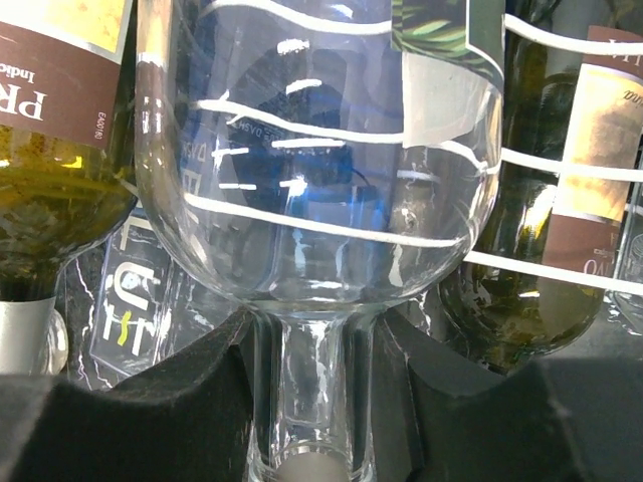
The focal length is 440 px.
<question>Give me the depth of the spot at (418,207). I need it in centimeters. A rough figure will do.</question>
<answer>Around 10cm.</answer>
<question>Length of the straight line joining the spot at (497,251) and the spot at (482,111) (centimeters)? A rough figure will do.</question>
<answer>My estimate is 10cm.</answer>
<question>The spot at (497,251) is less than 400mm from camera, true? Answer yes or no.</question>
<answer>Yes</answer>
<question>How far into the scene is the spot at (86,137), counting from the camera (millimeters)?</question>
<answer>The spot at (86,137) sits about 127mm away.</answer>
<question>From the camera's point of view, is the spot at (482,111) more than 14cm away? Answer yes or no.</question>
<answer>No</answer>
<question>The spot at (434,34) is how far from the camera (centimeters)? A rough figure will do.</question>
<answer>I'd say 9cm.</answer>
